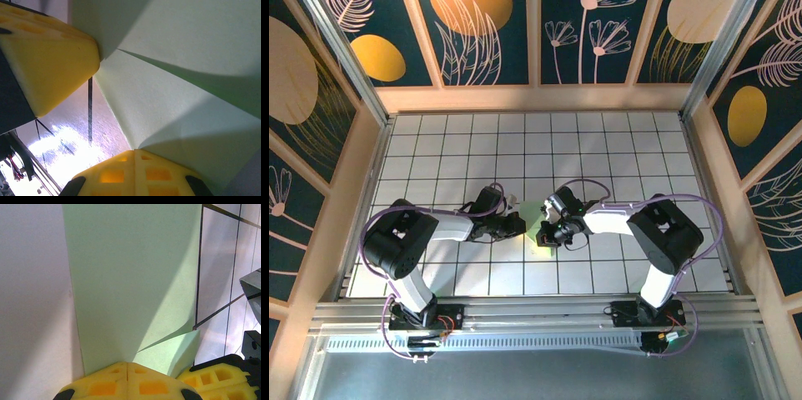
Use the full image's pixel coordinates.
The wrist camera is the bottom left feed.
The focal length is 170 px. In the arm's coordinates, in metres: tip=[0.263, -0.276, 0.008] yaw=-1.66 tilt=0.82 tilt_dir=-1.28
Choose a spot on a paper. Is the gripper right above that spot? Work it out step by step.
Paper: at (131, 277)
Where the gripper would land: (122, 369)
Offset right in the picture ≈ 0.006 m
Offset up in the picture ≈ 0.051 m
Picture right, in the arm's axes = (cos(yaw), sin(yaw)) = (cos(-1.66), sin(-1.66)) = (-0.089, -0.996)
Picture up, in the arm's axes = (-sin(yaw), cos(yaw)) = (0.996, -0.089)
Move = offset right × picture right + offset up × picture up = 0.006 × (-0.089, -0.996) + 0.051 × (0.996, -0.089) = (0.050, -0.011) m
Target = tip + move = (0.263, -0.276) + (0.050, -0.011) = (0.313, -0.287) m
Distance to move = √(0.050² + (-0.011)²) = 0.051 m
Lined up (within 0.02 m)? 0.051 ≥ 0.02, so no
